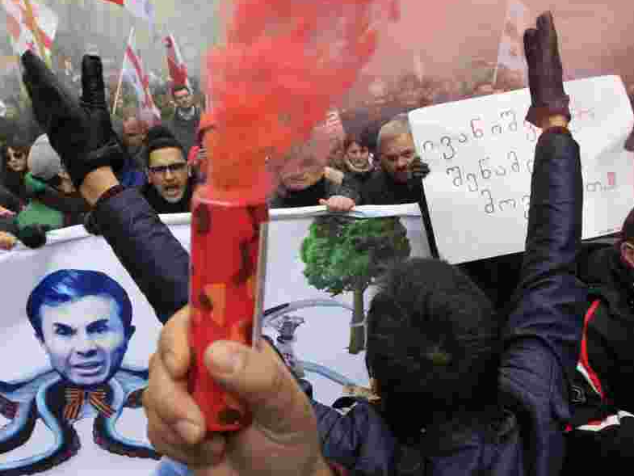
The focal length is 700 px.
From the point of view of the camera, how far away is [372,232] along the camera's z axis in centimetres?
275

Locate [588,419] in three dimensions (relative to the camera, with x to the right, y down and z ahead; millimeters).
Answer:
(619, 415, 1616)

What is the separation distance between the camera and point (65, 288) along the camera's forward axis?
7.76ft

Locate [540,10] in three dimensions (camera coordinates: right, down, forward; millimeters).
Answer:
(814, -830, 2552)

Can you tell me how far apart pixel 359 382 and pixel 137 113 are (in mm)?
3224

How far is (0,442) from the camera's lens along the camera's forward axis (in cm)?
232

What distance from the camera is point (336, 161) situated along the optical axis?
3.61 metres

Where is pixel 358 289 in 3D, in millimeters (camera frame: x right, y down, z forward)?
(162, 200, 2710)

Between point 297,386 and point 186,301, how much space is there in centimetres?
39

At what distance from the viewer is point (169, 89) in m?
6.36

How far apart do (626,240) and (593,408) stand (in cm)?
65

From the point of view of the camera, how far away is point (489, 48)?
292 cm

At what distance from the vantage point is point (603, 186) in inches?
111

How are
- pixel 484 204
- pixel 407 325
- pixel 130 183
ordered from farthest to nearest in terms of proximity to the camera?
1. pixel 130 183
2. pixel 484 204
3. pixel 407 325

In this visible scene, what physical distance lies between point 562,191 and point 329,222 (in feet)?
4.85

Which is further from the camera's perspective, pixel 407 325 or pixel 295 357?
pixel 295 357

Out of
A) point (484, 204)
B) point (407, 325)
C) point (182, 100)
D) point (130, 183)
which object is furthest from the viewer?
point (182, 100)

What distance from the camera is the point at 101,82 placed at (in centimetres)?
126

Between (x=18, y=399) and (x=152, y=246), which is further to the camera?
(x=18, y=399)

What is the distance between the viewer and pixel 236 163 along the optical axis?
745 millimetres

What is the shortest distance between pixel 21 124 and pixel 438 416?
653 centimetres

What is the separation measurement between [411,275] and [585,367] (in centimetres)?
75
